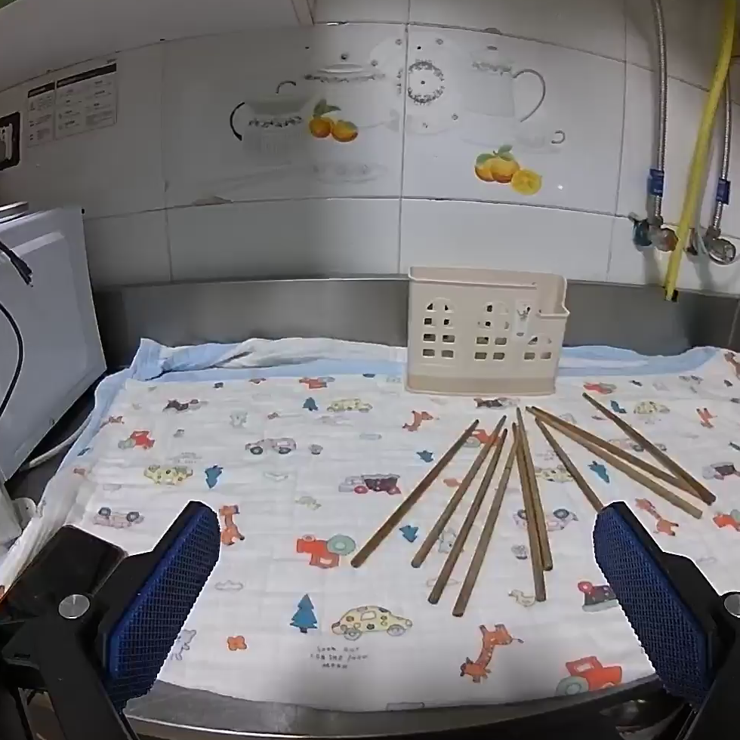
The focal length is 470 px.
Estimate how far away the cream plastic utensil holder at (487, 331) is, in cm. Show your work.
Physical size ≈ 18.9 cm
Opposite edges: (409, 330), (563, 335)
Apparent size = sqrt((563 - 409)^2 + (335 - 330)^2) = 154 px
Depth = focal length * physical size / apparent size = 470 * 18.9 / 154 = 57.7 cm
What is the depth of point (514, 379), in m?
0.56
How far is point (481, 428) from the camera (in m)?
0.50
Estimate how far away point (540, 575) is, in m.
0.32
